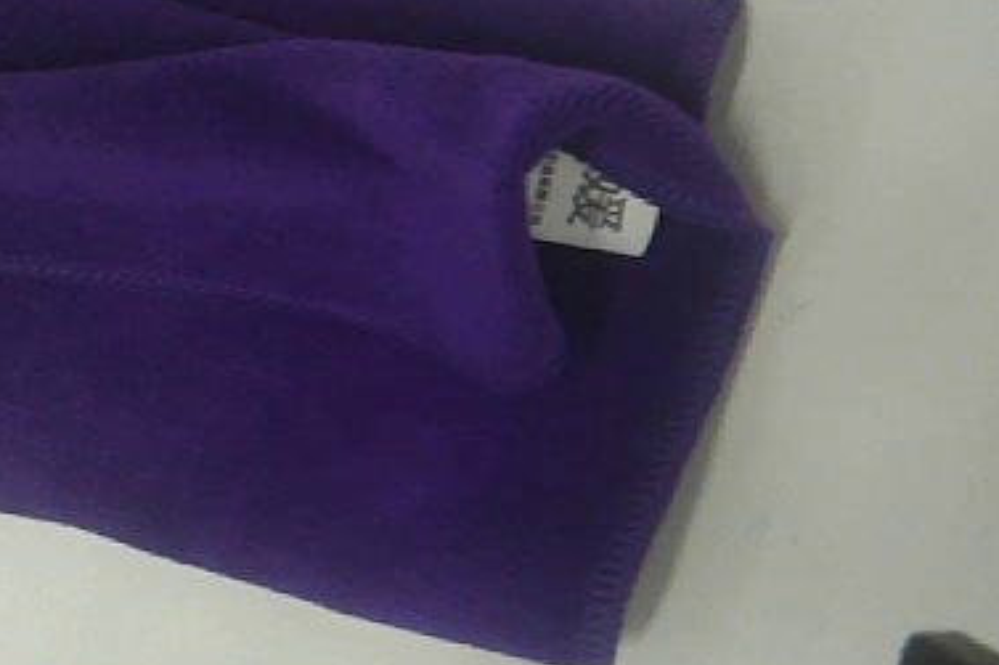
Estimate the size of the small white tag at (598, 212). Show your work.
Physical size ≈ 2.6 cm
Opposite edges: (525, 188), (653, 230)
Size in the image = √((653 − 525)² + (230 − 188)²) = 135 px
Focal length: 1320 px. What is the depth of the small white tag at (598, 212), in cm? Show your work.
Depth = focal length × physical size ÷ size in the image = 1320 × 2.6 ÷ 135 = 25.4 cm
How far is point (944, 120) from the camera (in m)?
0.24
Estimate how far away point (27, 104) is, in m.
0.26
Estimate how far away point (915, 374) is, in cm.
24.3
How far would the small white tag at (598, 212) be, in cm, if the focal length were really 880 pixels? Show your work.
Depth = focal length × physical size ÷ size in the image = 880 × 2.6 ÷ 135 = 16.9 cm
